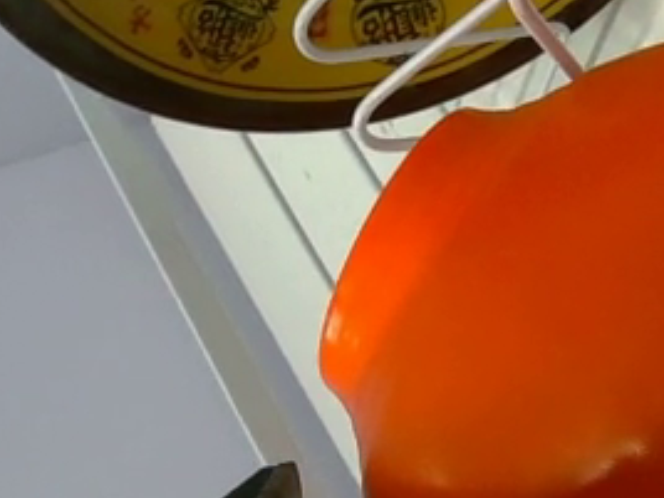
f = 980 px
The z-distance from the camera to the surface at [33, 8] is 8 inches.
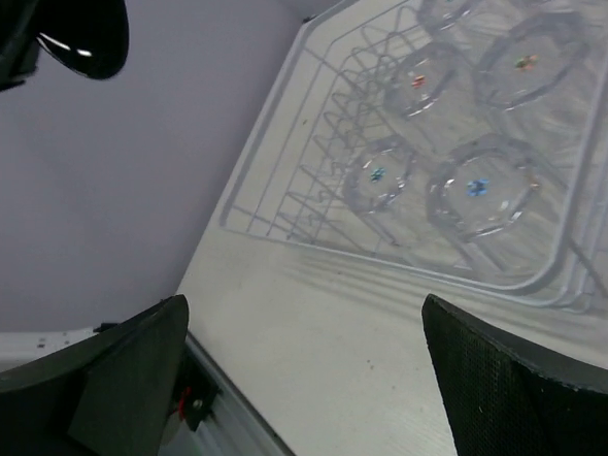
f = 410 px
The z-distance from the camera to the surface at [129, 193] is 33 inches.
